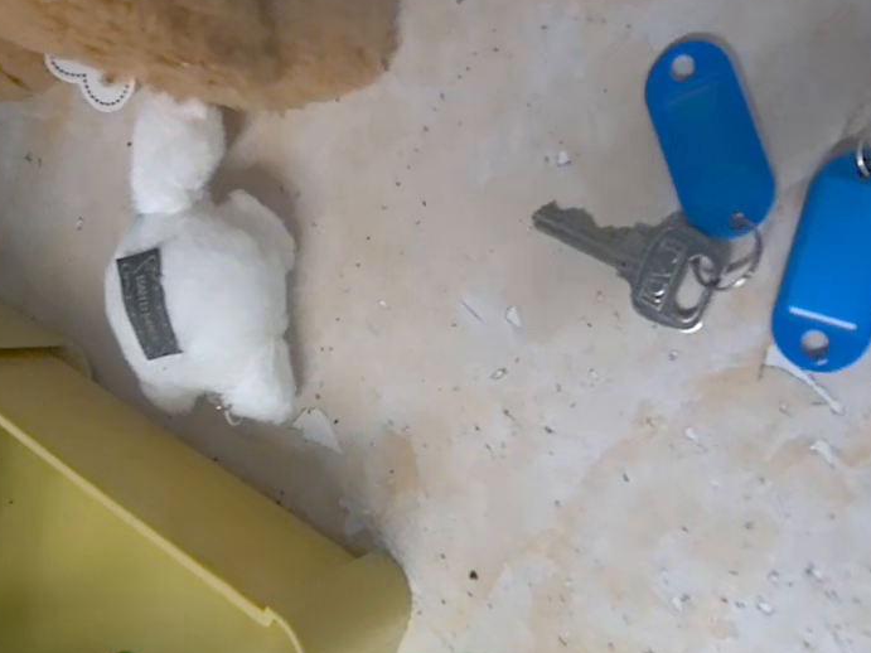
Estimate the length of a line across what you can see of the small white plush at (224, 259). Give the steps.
True span: about 5.9 cm
Opposite edges: (109, 260), (295, 259)
Span in the image = sqrt((295 - 109)^2 + (260 - 259)^2) = 186 px
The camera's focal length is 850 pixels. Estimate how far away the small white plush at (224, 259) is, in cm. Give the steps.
Distance from the camera = focal length * true span / span in the image = 850 * 5.9 / 186 = 27.0 cm
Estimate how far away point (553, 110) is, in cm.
23.6
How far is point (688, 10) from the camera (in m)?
0.217
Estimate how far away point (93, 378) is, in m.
0.340
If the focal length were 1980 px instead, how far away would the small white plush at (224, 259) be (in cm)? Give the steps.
Distance from the camera = focal length * true span / span in the image = 1980 * 5.9 / 186 = 62.8 cm
